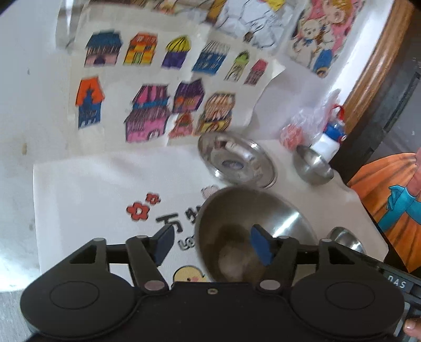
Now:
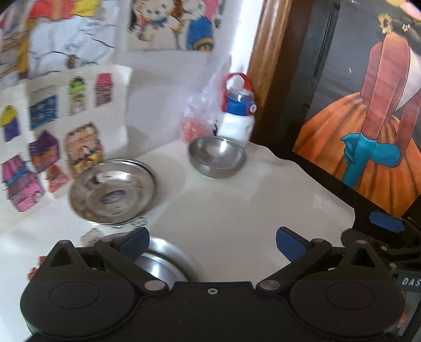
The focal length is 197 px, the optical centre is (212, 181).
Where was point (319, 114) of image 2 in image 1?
[379, 160]
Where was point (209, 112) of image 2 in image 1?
[315, 128]
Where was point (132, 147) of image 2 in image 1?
[245, 131]
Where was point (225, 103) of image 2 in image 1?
[326, 126]
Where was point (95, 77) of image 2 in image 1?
[256, 60]
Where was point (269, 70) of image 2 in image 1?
[359, 112]
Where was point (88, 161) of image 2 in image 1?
[215, 125]
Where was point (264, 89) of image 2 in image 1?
[351, 126]
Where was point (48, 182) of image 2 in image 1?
[173, 126]
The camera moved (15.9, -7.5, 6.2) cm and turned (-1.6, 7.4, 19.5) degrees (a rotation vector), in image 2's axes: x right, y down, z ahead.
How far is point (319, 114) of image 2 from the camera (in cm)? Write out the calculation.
Match in image 1: (379, 160)
Lens distortion: too large to triangulate
Depth by eye ~ 62.8 cm
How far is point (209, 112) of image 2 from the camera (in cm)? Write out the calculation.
Match in image 1: (315, 128)
Lens distortion: too large to triangulate
Depth by eye ~ 42.3 cm
